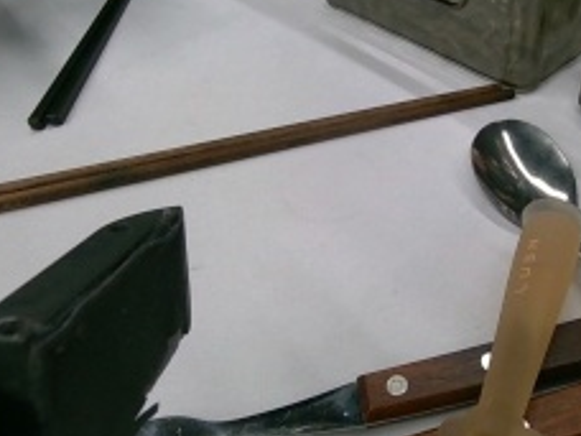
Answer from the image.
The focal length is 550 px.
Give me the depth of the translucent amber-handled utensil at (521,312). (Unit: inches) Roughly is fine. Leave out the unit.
6
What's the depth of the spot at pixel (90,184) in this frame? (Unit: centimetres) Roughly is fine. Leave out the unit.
24
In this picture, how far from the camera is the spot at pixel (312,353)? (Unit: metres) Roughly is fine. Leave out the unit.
0.17
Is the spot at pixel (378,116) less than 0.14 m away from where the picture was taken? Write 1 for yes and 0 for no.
0
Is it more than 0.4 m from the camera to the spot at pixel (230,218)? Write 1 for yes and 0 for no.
0
